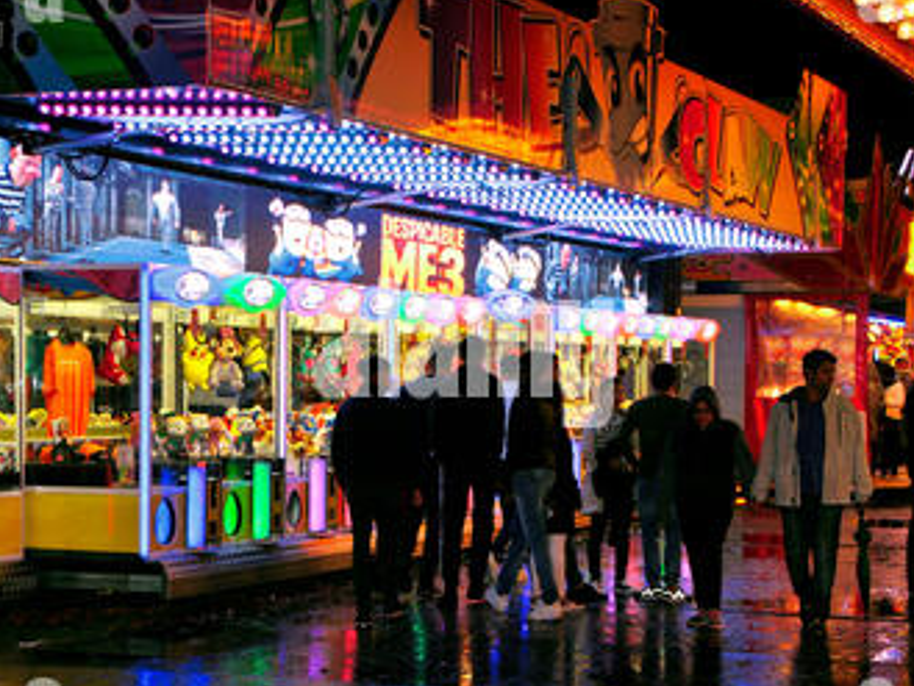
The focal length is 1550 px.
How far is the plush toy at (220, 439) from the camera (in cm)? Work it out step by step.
Edge pixels: (219, 416), (223, 458)
Physical size: about 36.3 cm
Apparent size = sqrt((223 - 219)^2 + (458 - 416)^2) = 42 px
Distance = focal length * physical size / apparent size = 1550 * 36.3 / 42 = 1339.6 cm
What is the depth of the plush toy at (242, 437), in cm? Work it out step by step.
Edge pixels: (244, 413), (241, 457)
Physical size: about 39.2 cm
Apparent size = sqrt((244 - 241)^2 + (457 - 413)^2) = 44 px
Distance = focal length * physical size / apparent size = 1550 * 39.2 / 44 = 1380.9 cm
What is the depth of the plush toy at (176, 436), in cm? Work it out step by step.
Edge pixels: (176, 414), (175, 459)
Physical size: about 38.5 cm
Apparent size = sqrt((176 - 175)^2 + (459 - 414)^2) = 45 px
Distance = focal length * physical size / apparent size = 1550 * 38.5 / 45 = 1326.1 cm
